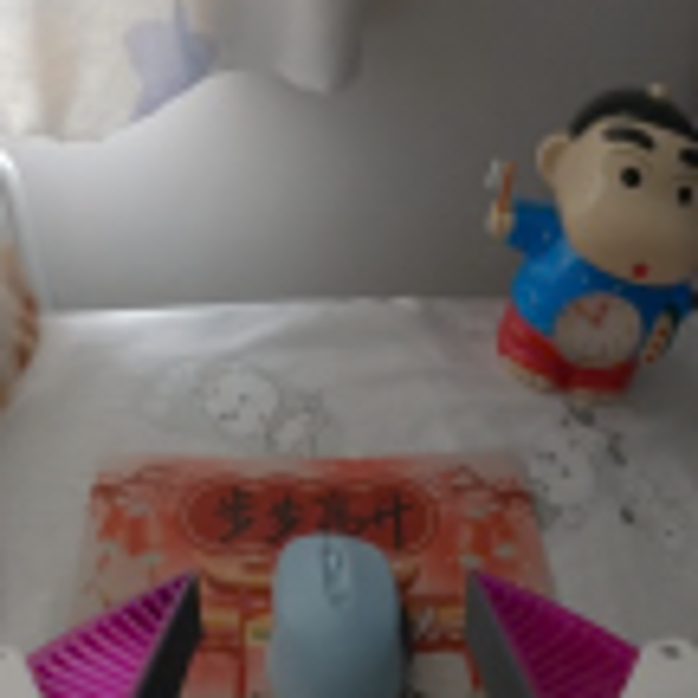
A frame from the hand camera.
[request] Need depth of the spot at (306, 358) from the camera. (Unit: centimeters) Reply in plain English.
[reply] The estimated depth of the spot at (306, 358) from the camera is 39.7 centimeters.
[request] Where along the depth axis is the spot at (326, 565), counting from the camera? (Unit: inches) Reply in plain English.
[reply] The depth of the spot at (326, 565) is 9.8 inches.
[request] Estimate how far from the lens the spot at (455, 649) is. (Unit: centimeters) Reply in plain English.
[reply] Looking through the camera, the spot at (455, 649) is about 25.4 centimeters away.
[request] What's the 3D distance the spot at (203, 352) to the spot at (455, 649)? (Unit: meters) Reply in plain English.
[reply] The real-world distance between the spot at (203, 352) and the spot at (455, 649) is approximately 0.255 meters.
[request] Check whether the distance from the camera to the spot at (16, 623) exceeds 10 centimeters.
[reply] Yep.
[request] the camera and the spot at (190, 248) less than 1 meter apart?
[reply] Yep.
